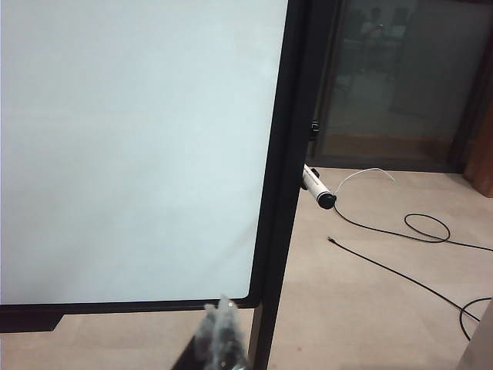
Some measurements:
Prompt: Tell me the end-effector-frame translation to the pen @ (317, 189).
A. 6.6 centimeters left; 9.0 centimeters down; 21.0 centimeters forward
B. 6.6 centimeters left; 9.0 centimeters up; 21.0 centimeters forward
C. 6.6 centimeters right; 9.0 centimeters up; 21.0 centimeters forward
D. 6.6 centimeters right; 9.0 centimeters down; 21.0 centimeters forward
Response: D

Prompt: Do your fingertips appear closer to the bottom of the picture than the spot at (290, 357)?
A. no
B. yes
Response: A

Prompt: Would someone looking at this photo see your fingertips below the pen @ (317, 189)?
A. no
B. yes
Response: B

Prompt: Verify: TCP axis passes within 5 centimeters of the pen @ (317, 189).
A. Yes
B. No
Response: B

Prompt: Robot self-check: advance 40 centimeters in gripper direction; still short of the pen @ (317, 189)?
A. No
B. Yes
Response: A

